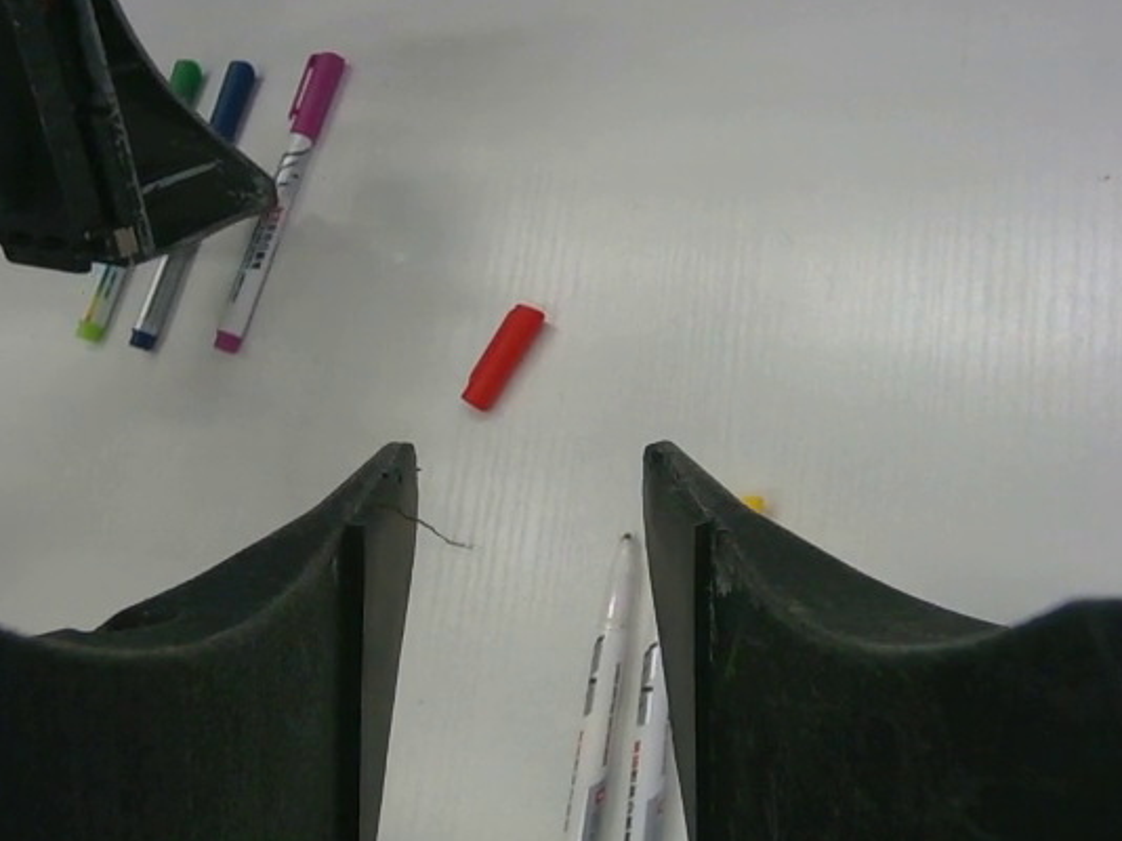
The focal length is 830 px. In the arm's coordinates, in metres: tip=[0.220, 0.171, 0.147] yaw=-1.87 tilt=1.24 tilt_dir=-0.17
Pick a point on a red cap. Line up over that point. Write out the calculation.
Red cap: pixel (524, 324)
Where the gripper would land: (677, 544)
Offset right in the picture ≈ -0.049 m
Offset up in the picture ≈ 0.079 m
Picture right, in the arm's axes = (cos(yaw), sin(yaw)) = (cos(-1.87), sin(-1.87)) = (-0.295, -0.956)
Picture up, in the arm's axes = (-sin(yaw), cos(yaw)) = (0.956, -0.295)
Move = offset right × picture right + offset up × picture up = -0.049 × (-0.295, -0.956) + 0.079 × (0.956, -0.295) = (0.090, 0.024) m
Goal = tip + move = (0.220, 0.171) + (0.090, 0.024) = (0.310, 0.195) m
Length of the move = √(0.090² + 0.024²) = 0.093 m
Already lined up (within 0.02 m)? 0.093 ≥ 0.02, so no
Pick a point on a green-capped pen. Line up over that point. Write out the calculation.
Green-capped pen: pixel (116, 286)
Where the gripper would land: (677, 544)
Offset right in the picture ≈ -0.251 m
Offset up in the picture ≈ 0.128 m
Picture right, in the arm's axes = (cos(yaw), sin(yaw)) = (cos(-1.87), sin(-1.87)) = (-0.295, -0.956)
Picture up, in the arm's axes = (-sin(yaw), cos(yaw)) = (0.956, -0.295)
Move = offset right × picture right + offset up × picture up = -0.251 × (-0.295, -0.956) + 0.128 × (0.956, -0.295) = (0.196, 0.202) m
Goal = tip + move = (0.220, 0.171) + (0.196, 0.202) = (0.416, 0.373) m
Length of the move = √(0.196² + 0.202²) = 0.281 m
Already lined up (within 0.02 m)? 0.281 ≥ 0.02, so no
